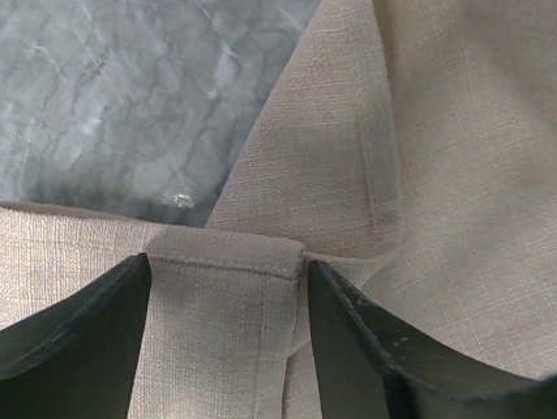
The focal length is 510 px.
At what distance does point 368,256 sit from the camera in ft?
0.523

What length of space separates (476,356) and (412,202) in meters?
0.057

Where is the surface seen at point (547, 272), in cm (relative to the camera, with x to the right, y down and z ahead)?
(8.6, 2.0, 16.9)

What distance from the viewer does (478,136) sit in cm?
16.0

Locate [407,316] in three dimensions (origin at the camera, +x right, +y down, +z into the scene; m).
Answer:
(0.043, 0.035, 0.172)

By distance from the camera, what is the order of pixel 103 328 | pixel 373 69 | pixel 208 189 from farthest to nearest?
pixel 208 189 → pixel 373 69 → pixel 103 328

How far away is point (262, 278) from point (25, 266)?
76mm

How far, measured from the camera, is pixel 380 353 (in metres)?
0.082

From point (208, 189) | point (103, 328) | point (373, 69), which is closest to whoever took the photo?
point (103, 328)

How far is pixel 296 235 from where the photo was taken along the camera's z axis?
15.9cm

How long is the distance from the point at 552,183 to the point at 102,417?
0.146m

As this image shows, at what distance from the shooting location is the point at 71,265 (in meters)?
0.155

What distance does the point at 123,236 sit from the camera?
153 mm

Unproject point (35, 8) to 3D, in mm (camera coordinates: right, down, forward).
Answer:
(-80, -66, 163)

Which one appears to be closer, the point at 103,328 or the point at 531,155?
the point at 103,328

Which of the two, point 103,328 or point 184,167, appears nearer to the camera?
point 103,328

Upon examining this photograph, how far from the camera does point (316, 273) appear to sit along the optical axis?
13.7 centimetres

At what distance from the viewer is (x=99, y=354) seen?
101mm

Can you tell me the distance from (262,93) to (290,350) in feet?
0.268

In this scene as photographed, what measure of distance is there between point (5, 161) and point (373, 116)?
0.404 feet

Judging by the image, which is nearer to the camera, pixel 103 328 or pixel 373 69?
pixel 103 328

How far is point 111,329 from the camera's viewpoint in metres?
0.110

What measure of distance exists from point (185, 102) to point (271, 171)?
0.124ft
